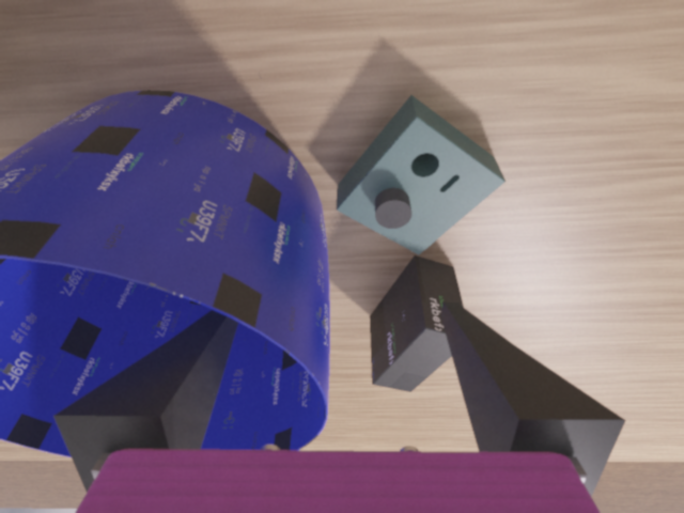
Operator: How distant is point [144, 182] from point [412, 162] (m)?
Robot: 0.150 m
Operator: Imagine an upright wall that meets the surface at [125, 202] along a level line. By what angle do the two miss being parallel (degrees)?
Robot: 1°
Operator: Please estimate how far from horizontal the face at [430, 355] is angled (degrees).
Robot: 0°
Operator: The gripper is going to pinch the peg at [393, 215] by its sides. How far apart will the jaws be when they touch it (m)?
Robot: 0.022 m
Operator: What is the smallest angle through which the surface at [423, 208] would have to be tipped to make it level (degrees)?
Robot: 0°
